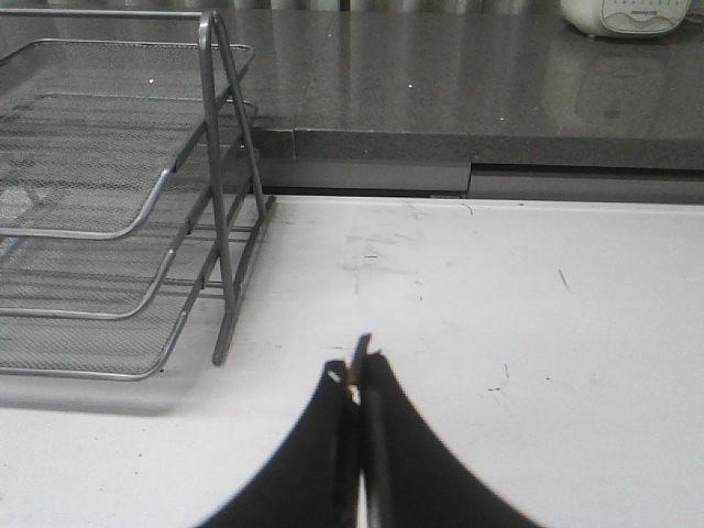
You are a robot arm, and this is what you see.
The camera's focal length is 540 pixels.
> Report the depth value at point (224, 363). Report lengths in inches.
19.1 in.
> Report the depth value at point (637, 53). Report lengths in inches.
36.0 in.
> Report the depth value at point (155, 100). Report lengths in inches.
21.8 in.
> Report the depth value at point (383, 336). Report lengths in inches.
20.2 in.
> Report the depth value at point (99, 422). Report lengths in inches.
17.1 in.
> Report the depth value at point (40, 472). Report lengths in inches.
15.7 in.
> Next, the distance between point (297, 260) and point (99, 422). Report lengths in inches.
Just about 10.1 in.
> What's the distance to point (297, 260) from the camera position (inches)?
Roughly 24.0 in from the viewpoint.
